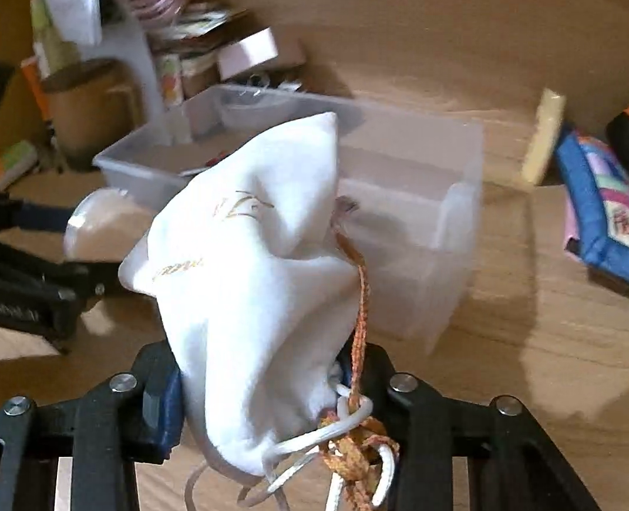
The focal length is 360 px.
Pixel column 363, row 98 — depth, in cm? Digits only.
39.1
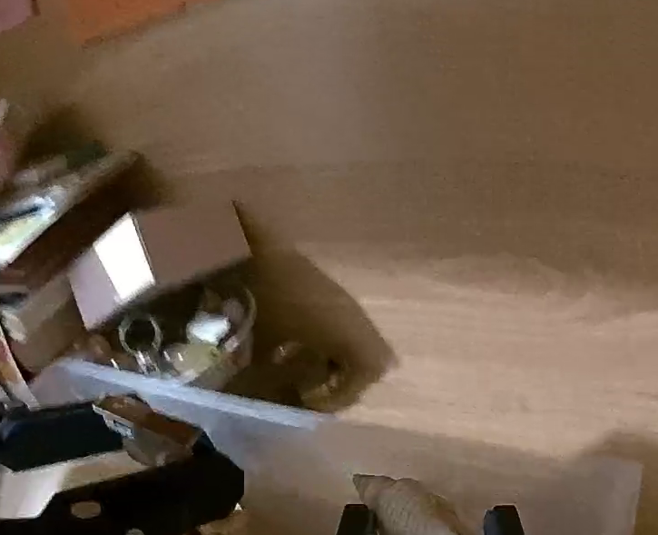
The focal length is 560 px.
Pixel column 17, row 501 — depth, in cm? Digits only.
18.4
